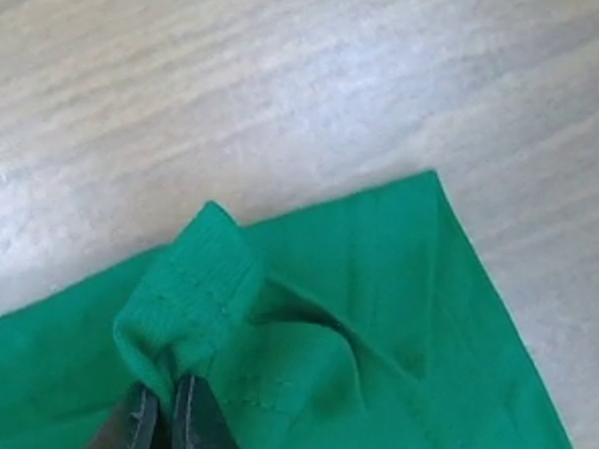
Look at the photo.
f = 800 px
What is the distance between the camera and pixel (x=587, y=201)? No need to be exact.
That's 21 cm.
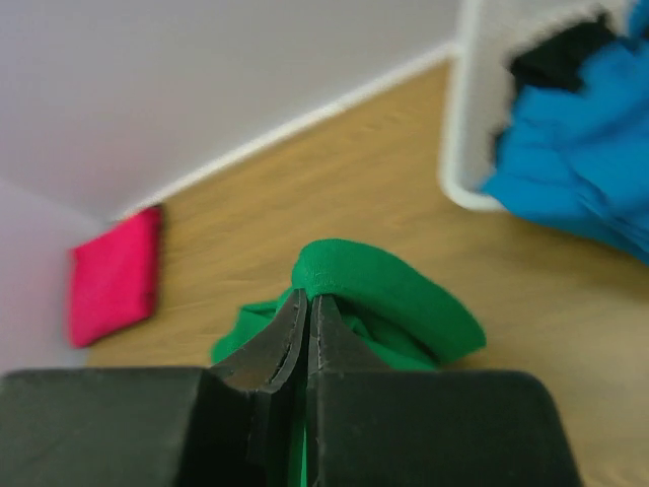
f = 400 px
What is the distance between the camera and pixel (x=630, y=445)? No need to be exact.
That's 31 cm.
